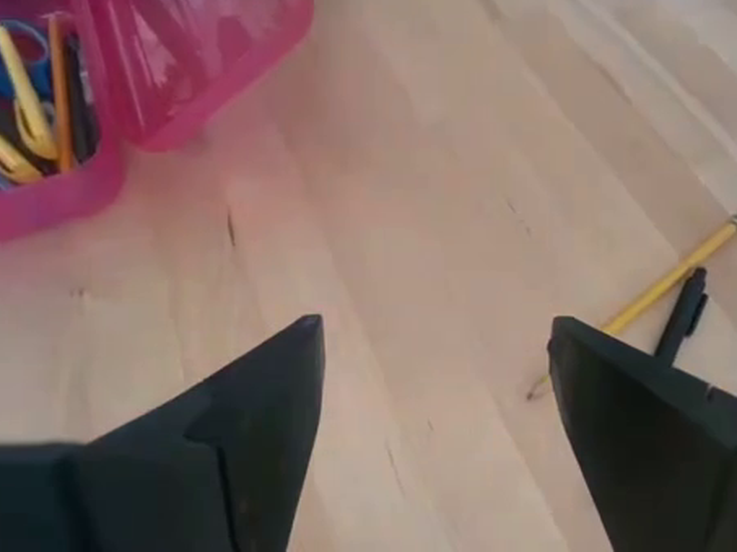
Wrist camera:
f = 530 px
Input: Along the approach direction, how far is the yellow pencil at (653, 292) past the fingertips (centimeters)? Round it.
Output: 17 centimetres
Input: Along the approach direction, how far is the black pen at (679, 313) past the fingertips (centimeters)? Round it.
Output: 16 centimetres
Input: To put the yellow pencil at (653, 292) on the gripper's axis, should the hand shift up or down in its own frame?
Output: down
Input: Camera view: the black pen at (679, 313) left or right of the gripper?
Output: right
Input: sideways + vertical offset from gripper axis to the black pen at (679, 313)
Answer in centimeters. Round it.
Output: 14 centimetres right, then 7 centimetres down
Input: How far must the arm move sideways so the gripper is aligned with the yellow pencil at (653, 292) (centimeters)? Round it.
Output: 13 centimetres right
